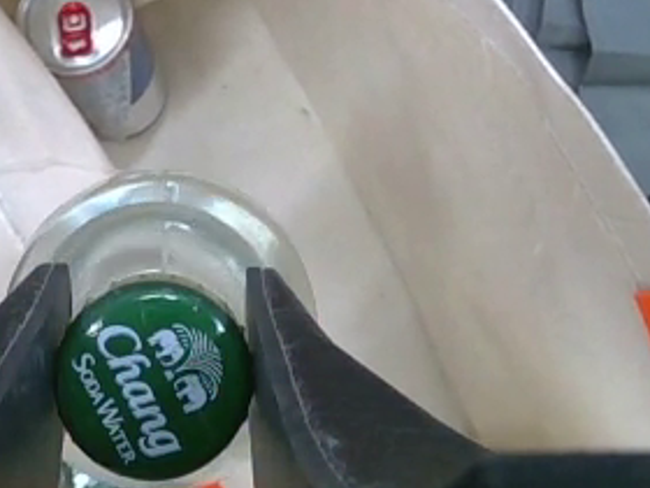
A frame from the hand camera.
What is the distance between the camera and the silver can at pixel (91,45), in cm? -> 38.6 cm, roughly.
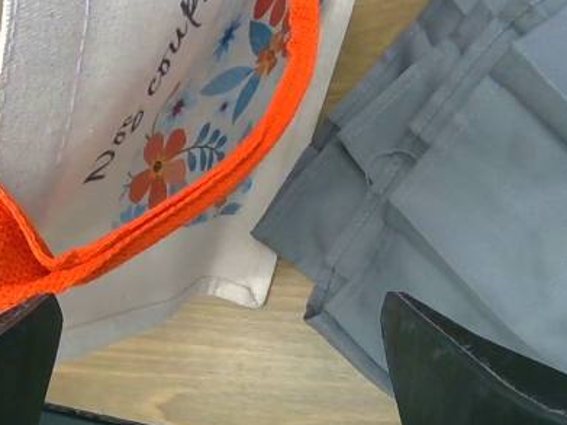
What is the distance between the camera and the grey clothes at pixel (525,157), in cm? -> 27.0 cm, roughly.
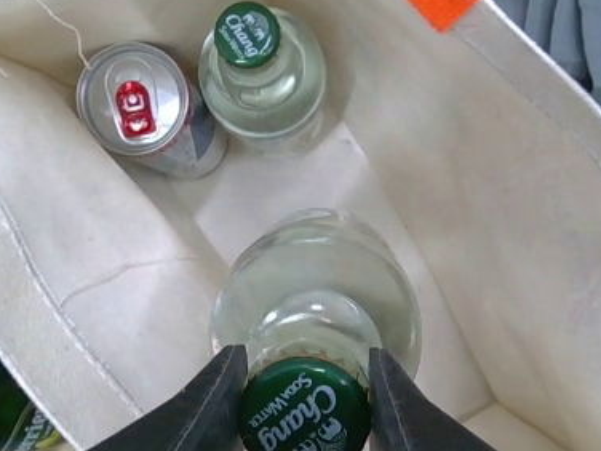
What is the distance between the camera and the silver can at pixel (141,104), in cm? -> 29.9 cm, roughly.
